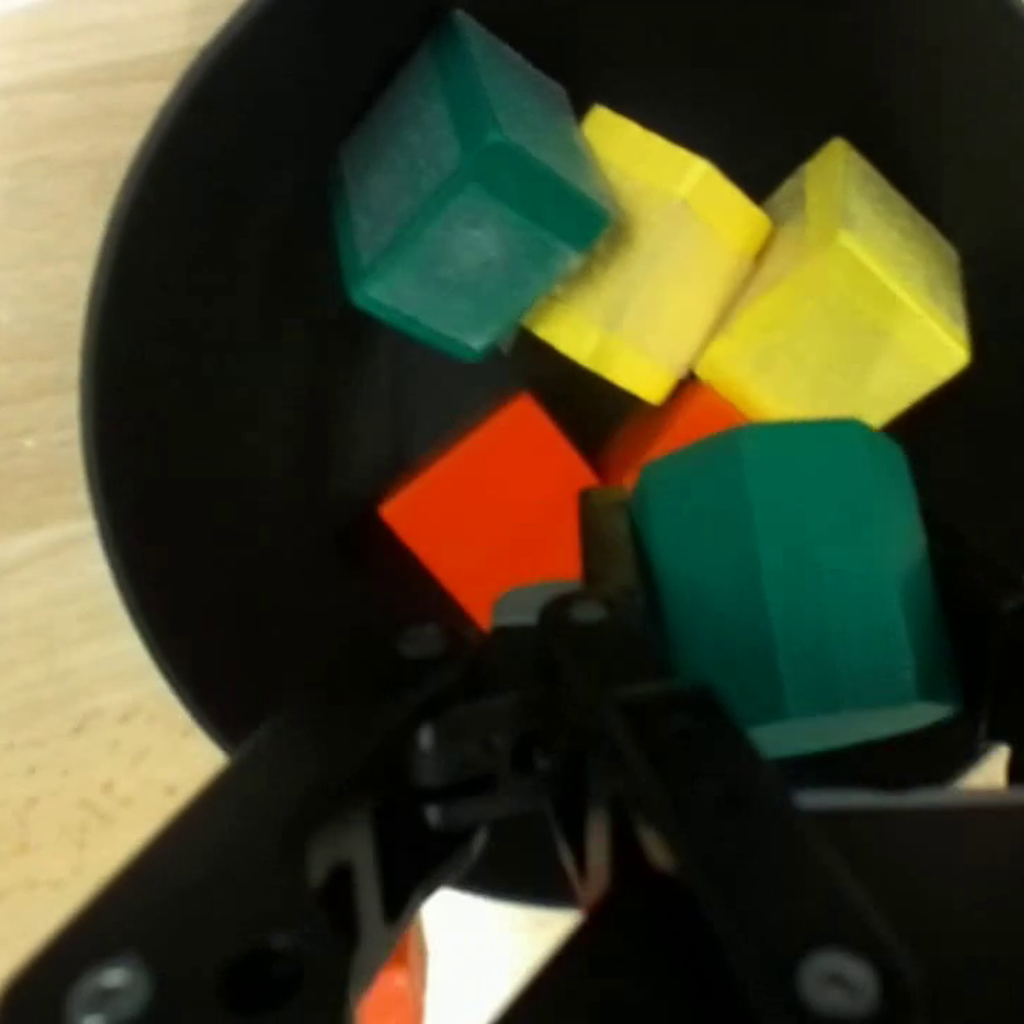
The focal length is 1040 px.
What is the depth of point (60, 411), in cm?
21.6
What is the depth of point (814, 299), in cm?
17.9
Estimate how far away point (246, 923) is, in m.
0.079
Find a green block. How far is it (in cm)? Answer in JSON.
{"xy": [807, 569], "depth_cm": 13.7}
